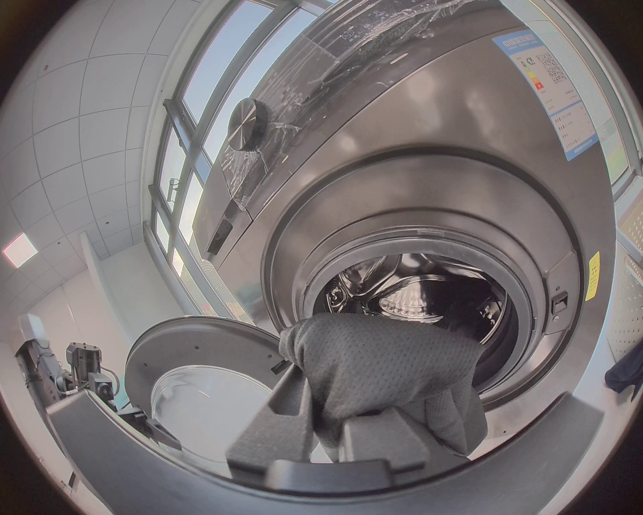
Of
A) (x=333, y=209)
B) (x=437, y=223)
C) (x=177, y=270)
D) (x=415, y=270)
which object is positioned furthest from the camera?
(x=177, y=270)

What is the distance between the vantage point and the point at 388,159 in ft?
0.413

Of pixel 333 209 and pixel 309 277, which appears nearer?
pixel 333 209

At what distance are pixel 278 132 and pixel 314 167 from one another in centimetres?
5.1

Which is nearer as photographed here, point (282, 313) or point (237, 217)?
point (237, 217)

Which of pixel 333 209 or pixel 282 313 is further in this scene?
pixel 282 313

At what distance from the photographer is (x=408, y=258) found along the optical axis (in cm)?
43.3

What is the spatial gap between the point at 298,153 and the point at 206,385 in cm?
36.6

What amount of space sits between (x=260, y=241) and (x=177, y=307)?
414.7 centimetres

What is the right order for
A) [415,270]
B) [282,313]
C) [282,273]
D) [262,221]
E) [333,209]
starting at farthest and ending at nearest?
[415,270] → [282,313] → [282,273] → [262,221] → [333,209]

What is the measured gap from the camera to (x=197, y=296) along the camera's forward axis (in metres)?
2.702

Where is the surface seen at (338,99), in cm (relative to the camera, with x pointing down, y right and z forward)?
(-12.8, 1.3, 11.1)

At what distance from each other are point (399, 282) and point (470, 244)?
15.12 inches

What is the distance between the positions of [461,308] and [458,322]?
0.062 m

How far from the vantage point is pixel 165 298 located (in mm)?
2804

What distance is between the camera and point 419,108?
0.092 metres

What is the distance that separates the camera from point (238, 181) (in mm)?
190

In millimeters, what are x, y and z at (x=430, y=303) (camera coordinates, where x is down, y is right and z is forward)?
(142, 326, 465)

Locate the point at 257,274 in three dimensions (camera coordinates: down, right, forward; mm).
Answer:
(29, -104, 270)

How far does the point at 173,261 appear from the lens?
280.0cm

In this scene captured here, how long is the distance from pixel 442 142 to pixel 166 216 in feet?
10.723

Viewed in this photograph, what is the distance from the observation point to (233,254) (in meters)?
0.276

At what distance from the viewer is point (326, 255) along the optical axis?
7.85 inches
